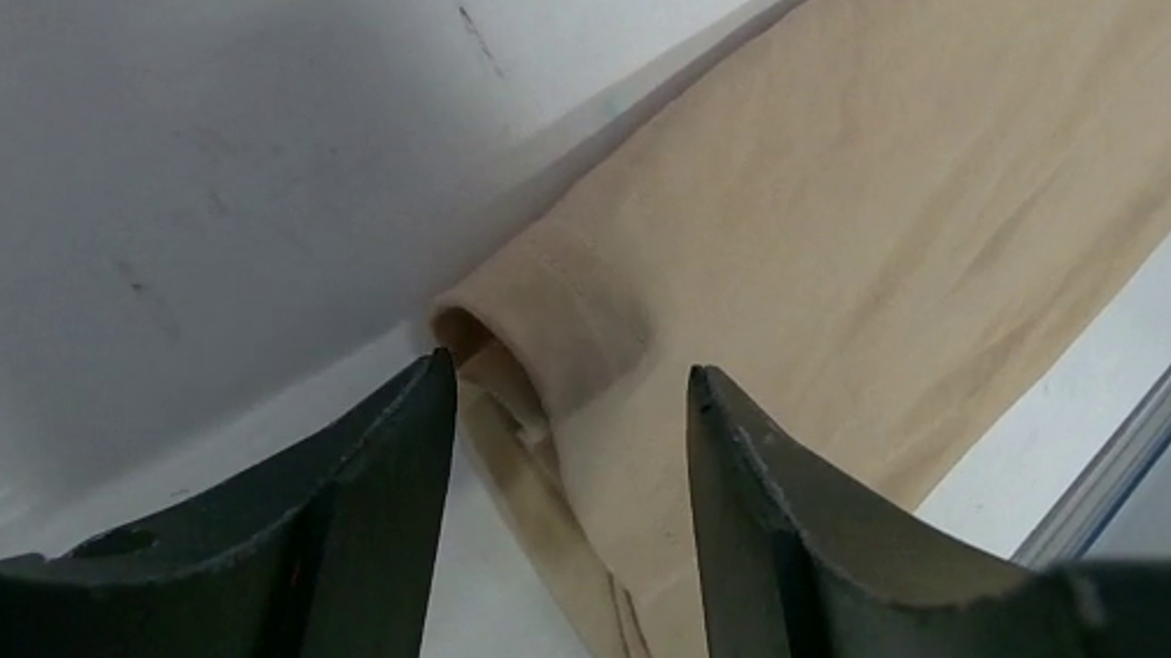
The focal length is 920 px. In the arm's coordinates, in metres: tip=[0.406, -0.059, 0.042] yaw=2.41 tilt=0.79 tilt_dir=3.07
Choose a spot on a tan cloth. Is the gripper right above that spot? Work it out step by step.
Tan cloth: pixel (896, 199)
Going straight down, the gripper lands at: (492, 327)
Error right in the picture ≈ 0.131 m
Error up in the picture ≈ -0.006 m (as if seen from straight overhead; perspective puts the point's pixel above the landing spot)
Picture right, in the arm's axes = (cos(yaw), sin(yaw)) = (cos(2.41), sin(2.41)) = (-0.744, 0.668)
Picture up, in the arm's axes = (-sin(yaw), cos(yaw)) = (-0.668, -0.744)
Move = error right × picture right + error up × picture up = 0.131 × (-0.744, 0.668) + (-0.006) × (-0.668, -0.744) = (-0.093, 0.092) m
Goal = tip + move = (0.406, -0.059) + (-0.093, 0.092) = (0.313, 0.033) m
Length of the move = √((-0.093)² + 0.092²) = 0.131 m
Lined up (within 0.02 m)? 0.131 ≥ 0.02, so no
